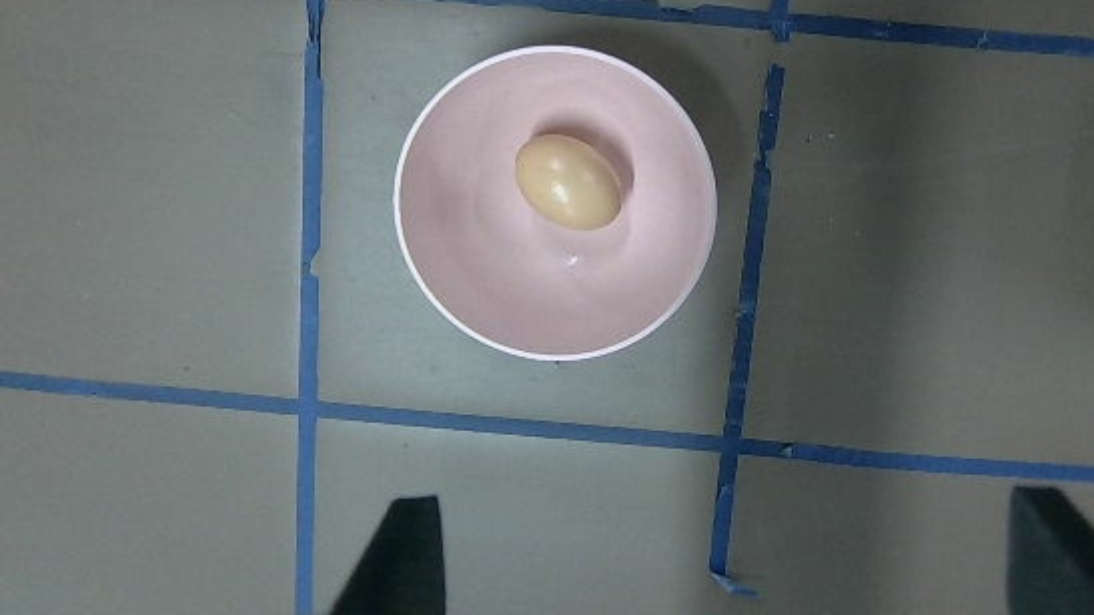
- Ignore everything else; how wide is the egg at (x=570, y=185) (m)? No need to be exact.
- 0.06 metres
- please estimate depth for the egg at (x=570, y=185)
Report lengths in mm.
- 457 millimetres
